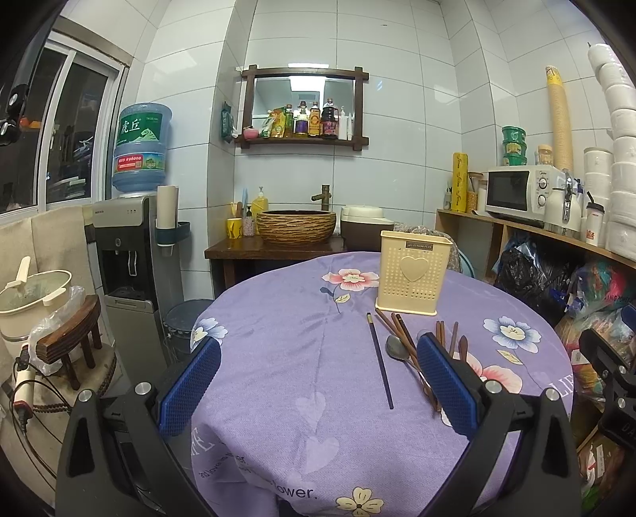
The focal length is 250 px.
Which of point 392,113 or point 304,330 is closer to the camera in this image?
point 304,330

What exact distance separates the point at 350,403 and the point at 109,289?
1097 mm

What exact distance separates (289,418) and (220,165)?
1.188 meters

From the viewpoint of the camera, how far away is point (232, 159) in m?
1.257

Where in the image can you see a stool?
(72, 342)

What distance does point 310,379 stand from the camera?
0.952ft

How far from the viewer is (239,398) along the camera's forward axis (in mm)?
247

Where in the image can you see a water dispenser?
(127, 255)

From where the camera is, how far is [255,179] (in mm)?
1345

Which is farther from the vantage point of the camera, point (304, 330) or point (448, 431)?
point (304, 330)

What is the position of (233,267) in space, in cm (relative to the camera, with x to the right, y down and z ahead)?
(-37.5, 0.0, 102.4)

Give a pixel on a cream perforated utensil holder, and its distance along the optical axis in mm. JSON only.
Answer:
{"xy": [412, 275], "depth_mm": 449}

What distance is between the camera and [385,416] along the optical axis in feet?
0.750

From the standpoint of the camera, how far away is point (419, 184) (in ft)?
4.571

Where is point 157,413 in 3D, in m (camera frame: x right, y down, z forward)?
(-0.052, 0.047, 0.055)

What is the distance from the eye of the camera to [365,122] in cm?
127.5

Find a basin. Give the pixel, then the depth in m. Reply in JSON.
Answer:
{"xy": [296, 227], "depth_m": 1.007}

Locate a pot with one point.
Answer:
(36, 294)

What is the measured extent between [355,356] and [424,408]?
0.431ft

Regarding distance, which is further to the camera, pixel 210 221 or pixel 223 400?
pixel 210 221

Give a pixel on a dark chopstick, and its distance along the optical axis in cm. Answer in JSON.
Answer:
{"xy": [381, 362], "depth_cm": 32.4}

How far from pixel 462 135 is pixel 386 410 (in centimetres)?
175.6

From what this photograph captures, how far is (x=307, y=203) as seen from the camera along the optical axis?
140.3 centimetres
